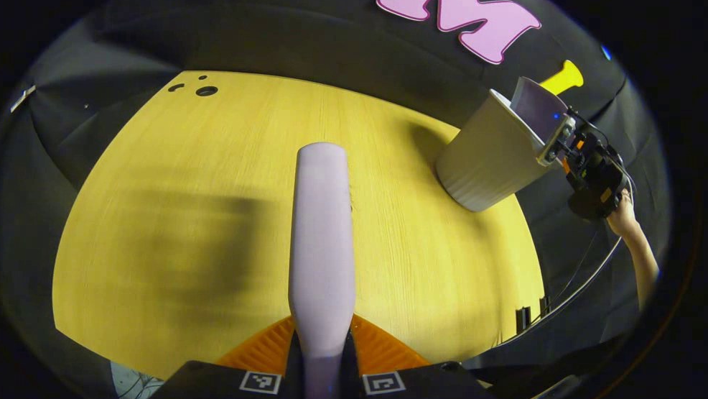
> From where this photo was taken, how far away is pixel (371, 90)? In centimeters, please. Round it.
58 centimeters
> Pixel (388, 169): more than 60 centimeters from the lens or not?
no
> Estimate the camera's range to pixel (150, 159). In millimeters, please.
252 millimeters
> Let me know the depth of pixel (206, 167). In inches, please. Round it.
11 inches
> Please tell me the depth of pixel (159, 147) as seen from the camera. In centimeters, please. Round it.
27 centimeters
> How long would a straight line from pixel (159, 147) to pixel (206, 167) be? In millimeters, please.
109 millimeters
